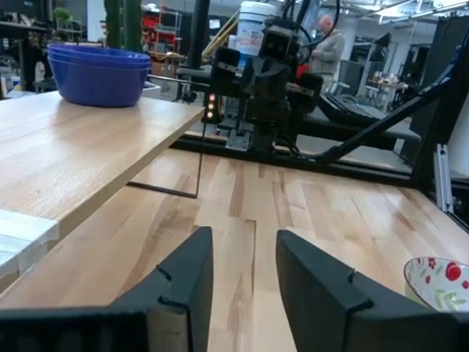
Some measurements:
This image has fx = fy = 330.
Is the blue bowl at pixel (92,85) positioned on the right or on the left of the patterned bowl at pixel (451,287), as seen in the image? left
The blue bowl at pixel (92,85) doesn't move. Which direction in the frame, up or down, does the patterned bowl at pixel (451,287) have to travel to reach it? up
